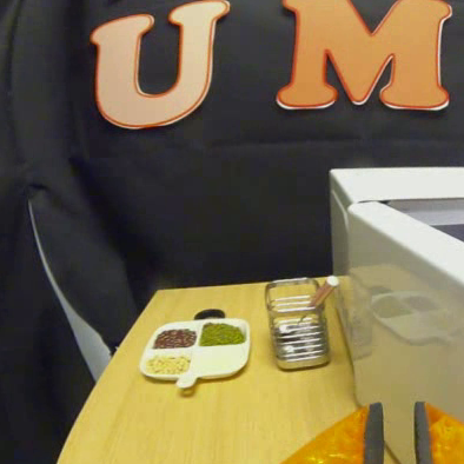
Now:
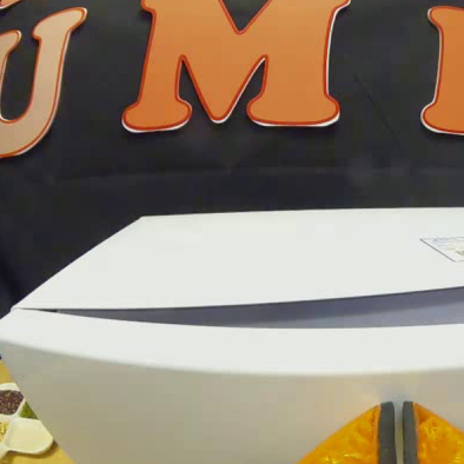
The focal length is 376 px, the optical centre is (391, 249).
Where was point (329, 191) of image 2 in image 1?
[441, 159]
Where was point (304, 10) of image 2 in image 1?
[418, 19]
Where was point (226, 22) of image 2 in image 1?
[360, 25]
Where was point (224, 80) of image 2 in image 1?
[362, 71]
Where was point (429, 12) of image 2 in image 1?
out of view
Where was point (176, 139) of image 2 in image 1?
[321, 116]
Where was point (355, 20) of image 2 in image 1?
[454, 28]
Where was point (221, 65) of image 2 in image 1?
[359, 59]
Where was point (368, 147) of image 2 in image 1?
out of view
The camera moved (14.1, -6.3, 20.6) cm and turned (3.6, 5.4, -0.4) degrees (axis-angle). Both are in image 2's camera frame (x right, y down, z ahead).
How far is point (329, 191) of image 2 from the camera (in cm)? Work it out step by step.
Match in image 1: (441, 159)
Lens distortion: too large to triangulate
Depth by eye ≈ 62.6 cm
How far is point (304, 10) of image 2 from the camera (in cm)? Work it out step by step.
Match in image 1: (418, 19)
Lens distortion: too large to triangulate
Depth by eye ≈ 50.3 cm
